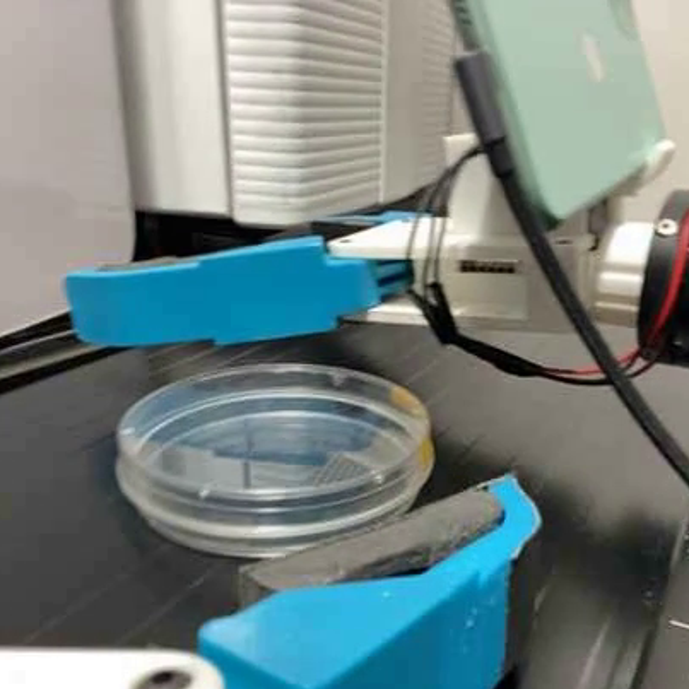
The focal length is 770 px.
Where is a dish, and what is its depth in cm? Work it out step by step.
Pixel: (279, 452)
Edges: (117, 460), (433, 460)
Size in the image = 433 - 117 = 316 px
Real size ≈ 8.7 cm
Distance = focal length · real size / size in the image = 770 · 8.7 / 316 = 21.2 cm
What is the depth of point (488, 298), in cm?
25.4
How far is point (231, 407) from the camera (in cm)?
25.6
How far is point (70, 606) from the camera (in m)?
0.177
